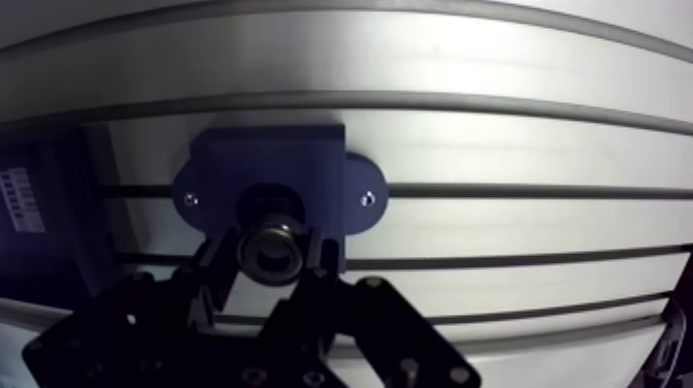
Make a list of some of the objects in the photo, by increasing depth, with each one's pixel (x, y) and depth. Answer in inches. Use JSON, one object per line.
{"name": "blue plastic mount", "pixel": [341, 193], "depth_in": 7.5}
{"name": "dark blue box", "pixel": [56, 250], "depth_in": 9.0}

